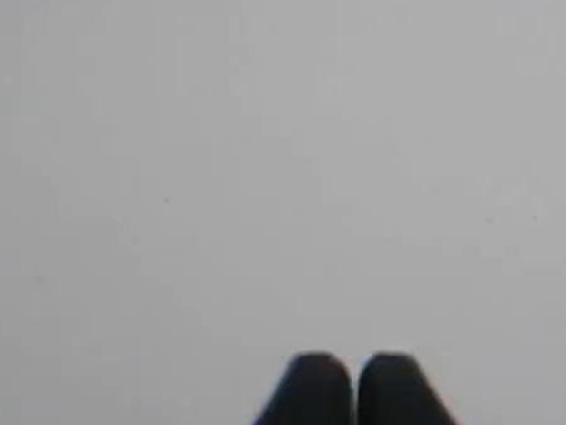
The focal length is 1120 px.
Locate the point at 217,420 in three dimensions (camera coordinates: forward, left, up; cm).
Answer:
(36.2, 2.1, -6.7)

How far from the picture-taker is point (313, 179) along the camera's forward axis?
483 millimetres

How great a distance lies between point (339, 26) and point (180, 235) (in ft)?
0.70

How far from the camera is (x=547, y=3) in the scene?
2.215 ft

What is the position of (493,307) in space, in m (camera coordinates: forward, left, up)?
(0.425, -0.081, -0.036)

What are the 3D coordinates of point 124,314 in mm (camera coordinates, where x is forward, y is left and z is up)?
(399, 56, -36)

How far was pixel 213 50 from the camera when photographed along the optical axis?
0.57 m

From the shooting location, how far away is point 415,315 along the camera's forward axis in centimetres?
41.5

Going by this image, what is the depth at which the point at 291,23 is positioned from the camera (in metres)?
0.61

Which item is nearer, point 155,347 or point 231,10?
point 155,347

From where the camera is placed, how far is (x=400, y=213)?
0.47 m

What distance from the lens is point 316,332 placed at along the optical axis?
1.317 feet

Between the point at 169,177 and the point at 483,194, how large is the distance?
0.451ft

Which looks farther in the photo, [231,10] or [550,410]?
[231,10]

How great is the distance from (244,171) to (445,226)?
3.51 inches

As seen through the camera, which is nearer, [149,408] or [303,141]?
[149,408]

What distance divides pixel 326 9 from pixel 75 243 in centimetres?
25.8

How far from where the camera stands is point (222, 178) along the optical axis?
475 mm

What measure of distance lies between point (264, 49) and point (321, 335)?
0.22 metres

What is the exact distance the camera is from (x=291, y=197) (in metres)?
0.47

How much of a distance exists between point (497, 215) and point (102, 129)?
176 millimetres
